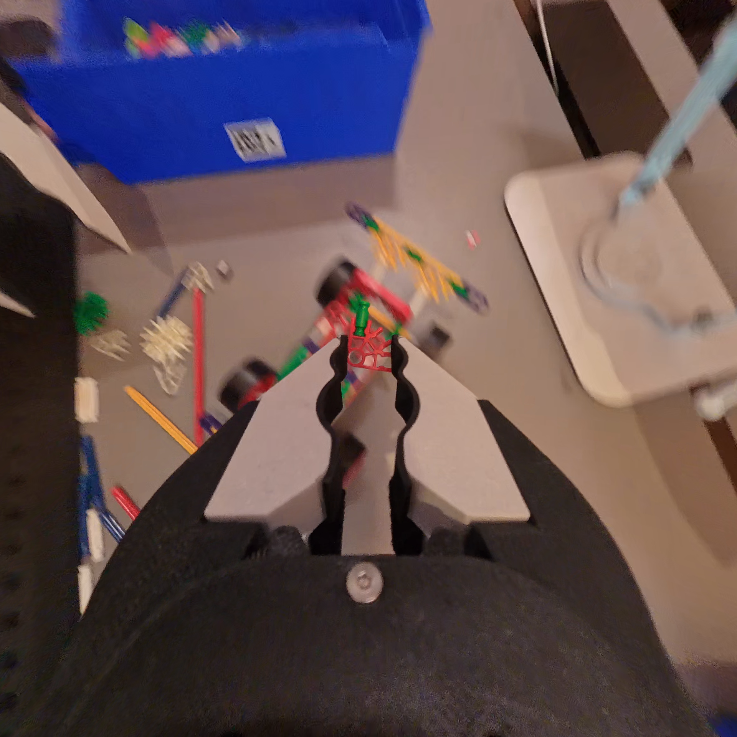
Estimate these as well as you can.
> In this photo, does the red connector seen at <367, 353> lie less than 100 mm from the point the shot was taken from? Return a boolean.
false
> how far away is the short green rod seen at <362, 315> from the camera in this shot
149 mm
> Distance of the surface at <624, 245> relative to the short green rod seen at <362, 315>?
288 mm
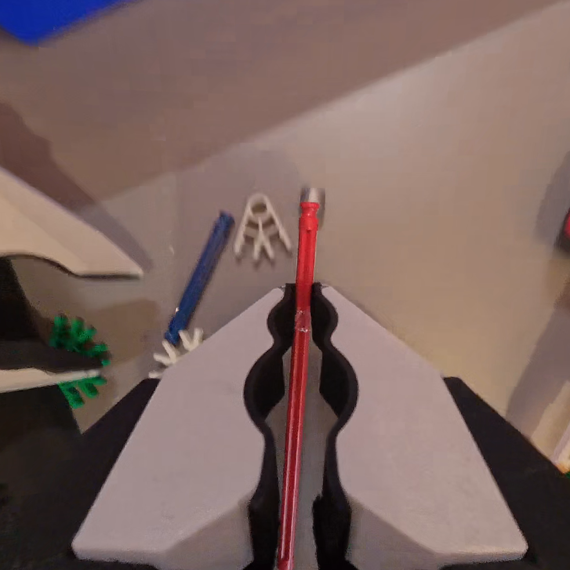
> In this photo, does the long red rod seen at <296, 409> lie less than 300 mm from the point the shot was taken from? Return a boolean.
true
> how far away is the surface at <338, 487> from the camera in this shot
69 mm
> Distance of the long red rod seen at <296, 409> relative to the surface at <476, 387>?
72 mm
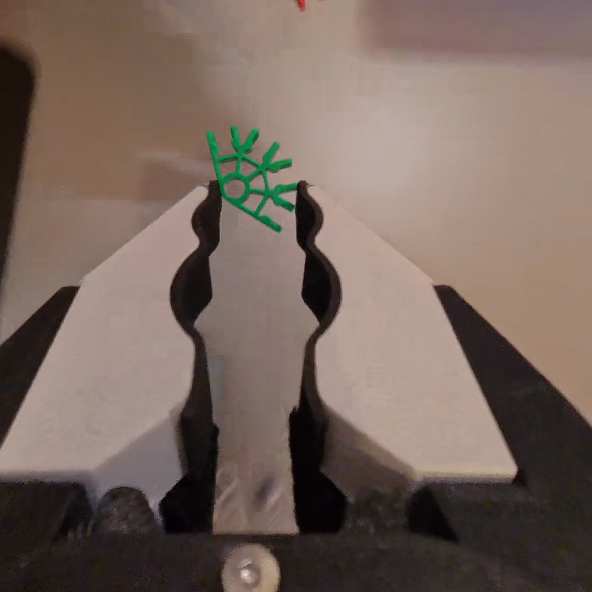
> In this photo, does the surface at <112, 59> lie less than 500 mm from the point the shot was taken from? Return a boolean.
true
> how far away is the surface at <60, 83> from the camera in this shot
237 mm
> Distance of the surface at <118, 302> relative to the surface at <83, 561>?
45 mm
